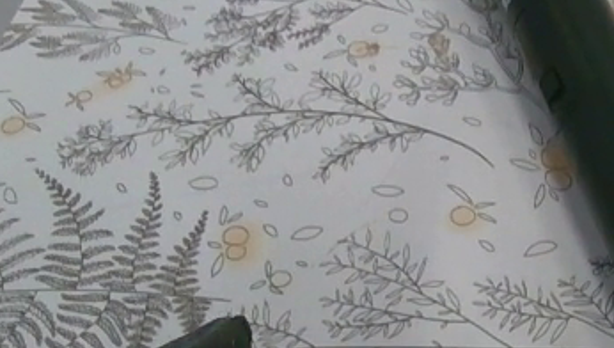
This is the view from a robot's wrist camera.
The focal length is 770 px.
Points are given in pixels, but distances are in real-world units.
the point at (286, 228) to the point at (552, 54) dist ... 0.109 meters
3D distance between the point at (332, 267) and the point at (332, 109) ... 0.068 meters
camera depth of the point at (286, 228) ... 0.270 meters
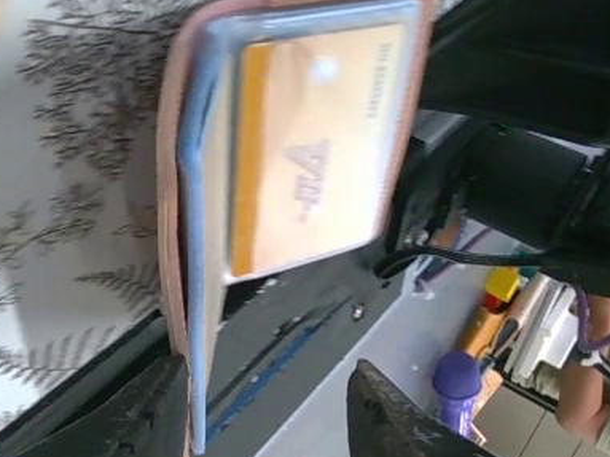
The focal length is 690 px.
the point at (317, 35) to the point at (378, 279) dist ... 0.201 meters
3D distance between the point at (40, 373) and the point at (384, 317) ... 0.287 meters
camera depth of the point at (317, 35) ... 0.193 meters
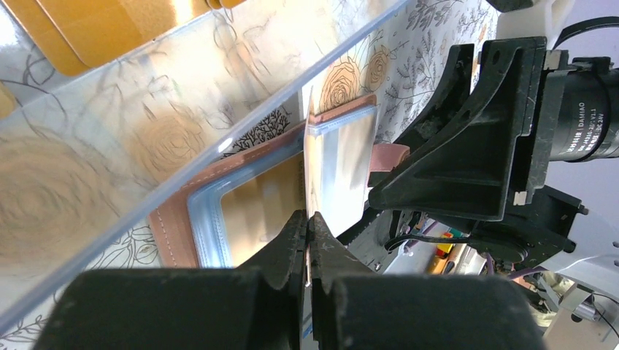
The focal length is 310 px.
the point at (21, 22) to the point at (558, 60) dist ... 0.210 meters
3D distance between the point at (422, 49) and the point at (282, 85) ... 0.160 meters
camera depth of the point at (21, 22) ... 0.071 meters
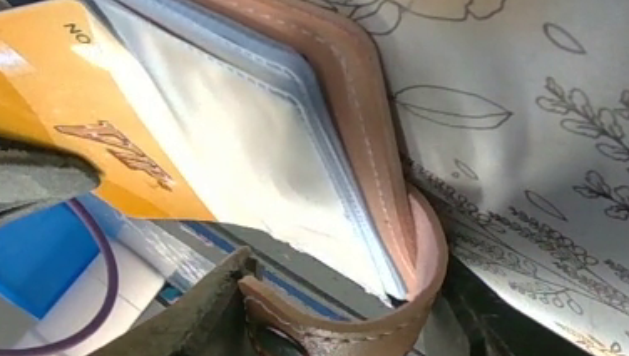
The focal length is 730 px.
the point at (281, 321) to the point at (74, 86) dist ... 0.070 meters
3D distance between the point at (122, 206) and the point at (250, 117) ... 0.093 meters
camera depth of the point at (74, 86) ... 0.152 meters
